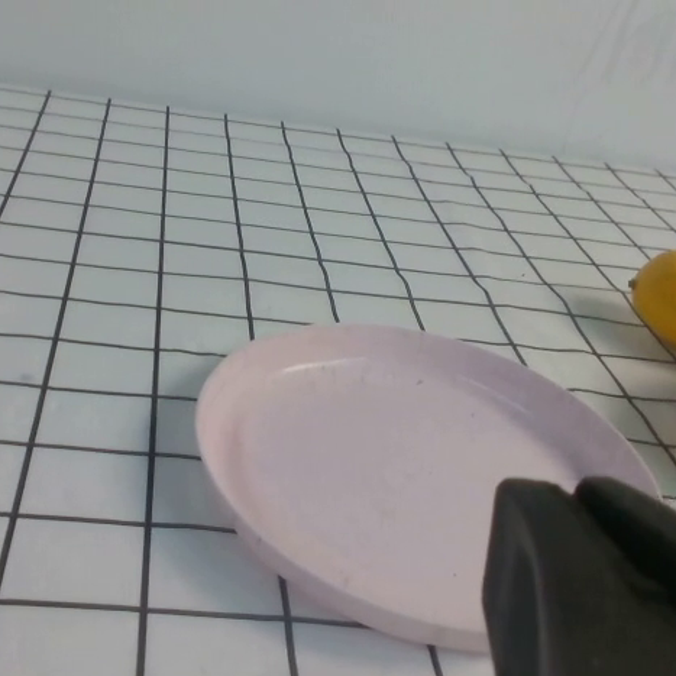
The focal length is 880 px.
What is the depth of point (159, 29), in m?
0.69
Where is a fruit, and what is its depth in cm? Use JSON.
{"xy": [663, 285], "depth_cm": 48.2}
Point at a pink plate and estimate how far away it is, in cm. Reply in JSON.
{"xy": [358, 445], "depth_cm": 38.0}
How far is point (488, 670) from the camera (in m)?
0.29
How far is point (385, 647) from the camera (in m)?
0.29
